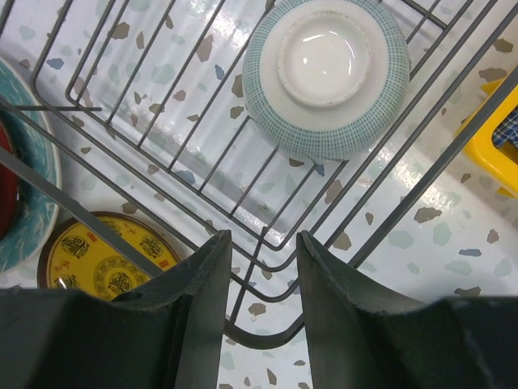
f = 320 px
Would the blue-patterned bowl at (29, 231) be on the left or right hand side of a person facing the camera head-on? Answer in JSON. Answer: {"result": "right"}
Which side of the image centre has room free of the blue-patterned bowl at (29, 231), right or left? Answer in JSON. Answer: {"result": "right"}
